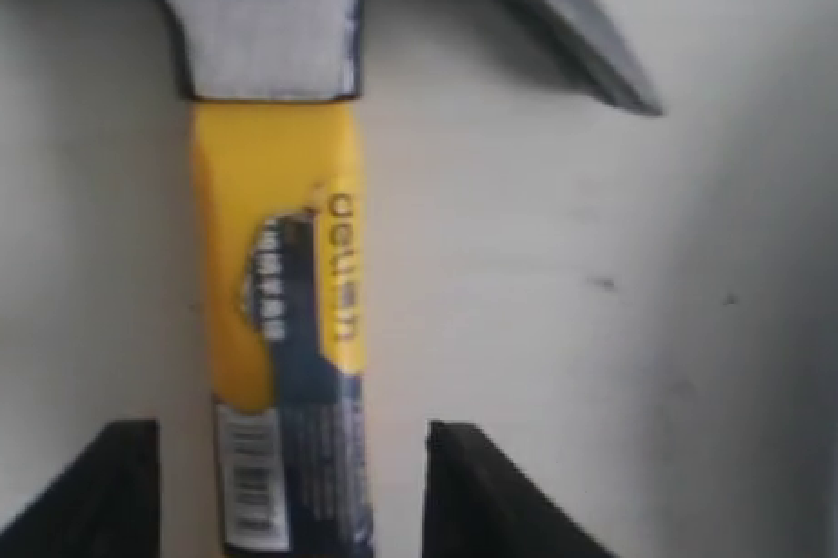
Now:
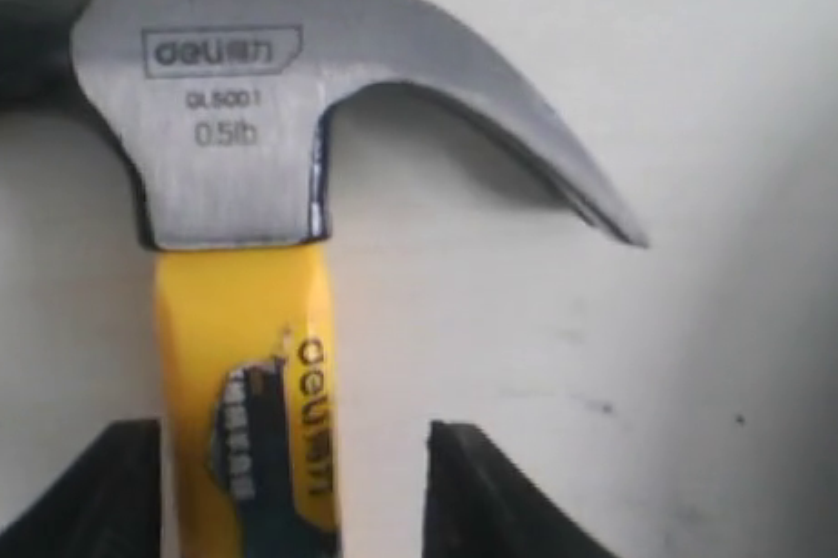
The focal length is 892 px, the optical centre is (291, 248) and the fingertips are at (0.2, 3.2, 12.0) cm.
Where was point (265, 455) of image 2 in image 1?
[295, 301]
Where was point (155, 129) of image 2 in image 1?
out of view
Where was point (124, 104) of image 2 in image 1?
out of view
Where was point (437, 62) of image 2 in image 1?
out of view
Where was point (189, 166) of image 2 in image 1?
[228, 16]
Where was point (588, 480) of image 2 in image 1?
[587, 351]
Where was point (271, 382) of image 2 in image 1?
[303, 232]
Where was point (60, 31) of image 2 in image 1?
out of view
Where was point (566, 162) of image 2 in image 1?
[587, 26]
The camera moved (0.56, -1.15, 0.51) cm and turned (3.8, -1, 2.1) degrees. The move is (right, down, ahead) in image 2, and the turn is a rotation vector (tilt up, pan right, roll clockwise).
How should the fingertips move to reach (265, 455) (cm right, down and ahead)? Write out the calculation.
Same point in image 1: (295, 301)
Lens distortion: small
Without the rotation = (295, 301) rotated by (-3.8, 1, -2.1) degrees = (314, 360)
Disparity in y = 360 - 455 = -95 px
Pixels from centre = 360 - 248 = 112 px
Depth = (focal length * move down - pixels from centre * move ahead) / disparity = (892 * (-1.15) - 112 * 0.51) / (-95) = (-1025.8 - 57.12) / (-95) = -1082.92 / (-95) = 11.4 cm
Right of the camera = (x - centre x) * depth / focal length = (265 - 291) * 11.4 / 892 = -0.3 cm
Down from the camera = (y - centre y) * depth / focal length = (455 - 248) * 11.4 / 892 = 2.6 cm
From the fingertips = (right, down, depth) - fingertips = (-0.3, 2.6, 11.4) - (0.2, 3.2, 12.0) = (-0.5, -0.6, -0.6) cm
Between the fingers? yes
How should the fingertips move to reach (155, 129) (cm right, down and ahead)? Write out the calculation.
Same point in image 1: out of view, so can't triangulate
Estimated depth: about 10.8 cm
Right of the camera = (x - centre x) * depth / focal length = (155 - 291) * 10.8 / 892 = -1.6 cm
Down from the camera = (y - centre y) * depth / focal length = (129 - 248) * 10.8 / 892 = -1.4 cm
From the fingertips = (right, down, depth) - fingertips = (-1.6, -1.4, 10.8) - (0.2, 3.2, 12.0) = (-1.8, -4.6, -1.2) cm
Between the fingers? no
